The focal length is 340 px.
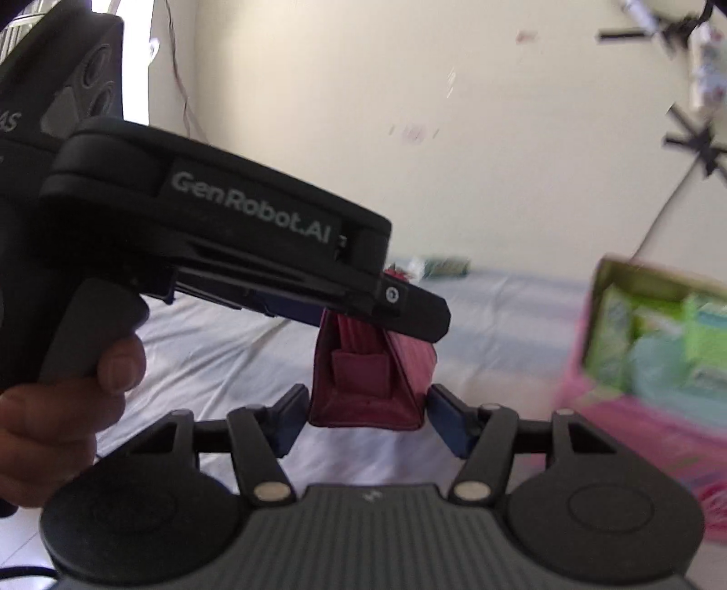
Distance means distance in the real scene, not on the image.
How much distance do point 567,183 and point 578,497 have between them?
1.718 feet

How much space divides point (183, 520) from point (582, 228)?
0.57 m

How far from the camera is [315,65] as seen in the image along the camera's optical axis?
52.1 centimetres

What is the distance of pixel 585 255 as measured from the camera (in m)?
0.46

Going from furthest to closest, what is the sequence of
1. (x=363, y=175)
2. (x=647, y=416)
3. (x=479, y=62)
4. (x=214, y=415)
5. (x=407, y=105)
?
(x=363, y=175) > (x=407, y=105) > (x=479, y=62) > (x=214, y=415) > (x=647, y=416)

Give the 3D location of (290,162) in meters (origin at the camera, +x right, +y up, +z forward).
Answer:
(-0.159, 0.312, 0.630)

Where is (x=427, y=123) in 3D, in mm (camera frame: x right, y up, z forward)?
(98, 317, 490)

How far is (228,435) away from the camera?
80 mm

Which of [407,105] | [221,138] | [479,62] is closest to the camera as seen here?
[479,62]

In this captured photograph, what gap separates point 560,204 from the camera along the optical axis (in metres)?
0.45

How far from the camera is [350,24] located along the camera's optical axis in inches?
17.98

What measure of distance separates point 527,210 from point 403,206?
214 mm

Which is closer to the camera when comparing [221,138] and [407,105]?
[407,105]

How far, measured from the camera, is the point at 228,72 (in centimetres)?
60.1

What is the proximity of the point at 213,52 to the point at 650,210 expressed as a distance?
996 mm

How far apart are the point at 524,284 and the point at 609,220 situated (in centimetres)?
21.3

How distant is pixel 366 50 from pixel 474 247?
0.41 meters

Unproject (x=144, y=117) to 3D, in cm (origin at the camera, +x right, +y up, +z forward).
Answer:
(-53.2, 46.8, 56.9)

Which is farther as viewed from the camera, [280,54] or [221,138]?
[221,138]

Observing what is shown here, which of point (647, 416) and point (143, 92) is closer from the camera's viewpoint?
point (647, 416)

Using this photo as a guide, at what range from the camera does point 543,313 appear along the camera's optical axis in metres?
0.31

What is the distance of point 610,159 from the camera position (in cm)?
38.0

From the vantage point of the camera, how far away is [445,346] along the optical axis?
26.0 cm
